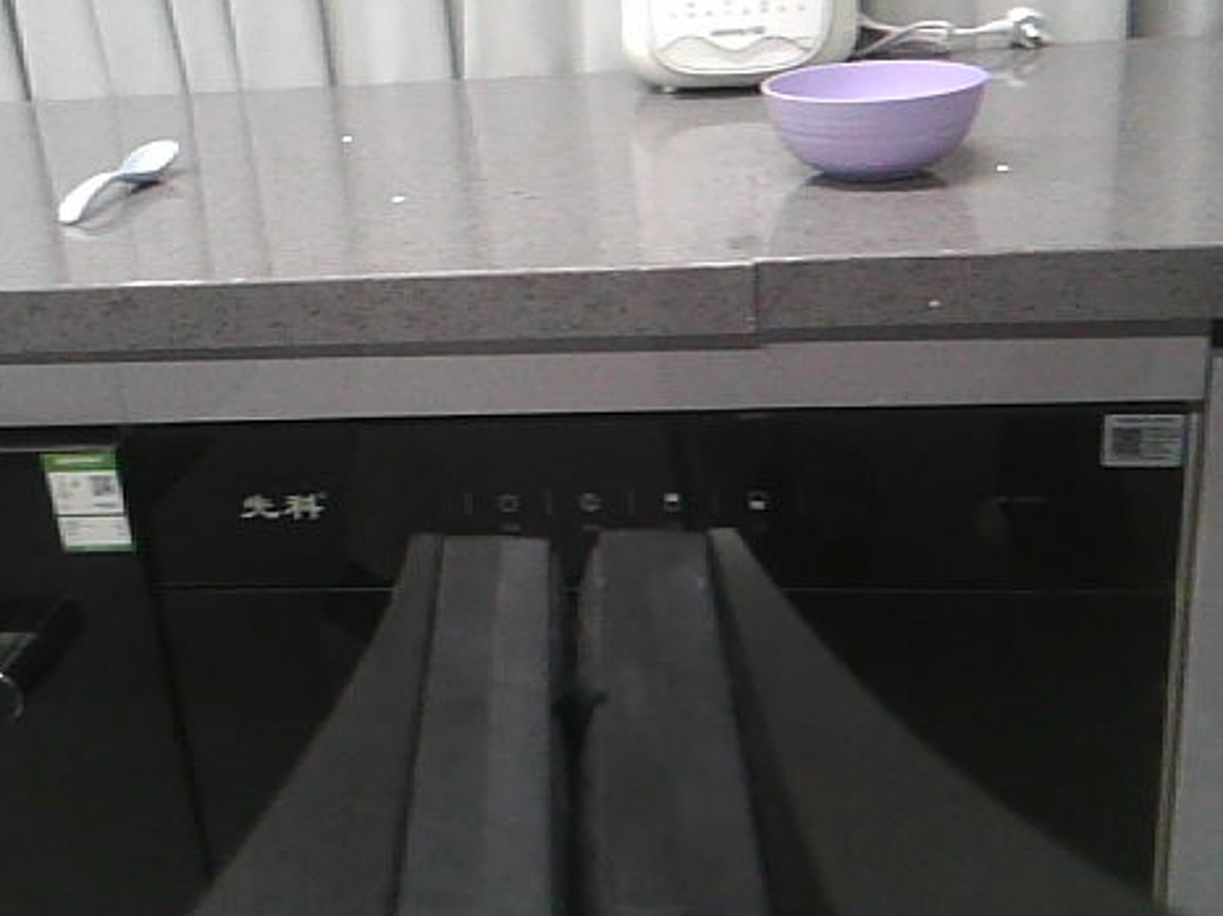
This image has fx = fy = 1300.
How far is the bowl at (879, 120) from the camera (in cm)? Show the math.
True size ≈ 11.5 cm
Endpoints: (772, 120), (972, 120)
Apparent size = 972 - 772 = 200 px
Depth = focal length × true size / apparent size = 1300 × 11.5 / 200 = 74.8 cm
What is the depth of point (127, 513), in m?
0.776
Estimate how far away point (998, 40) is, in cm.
120.7
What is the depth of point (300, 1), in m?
1.317
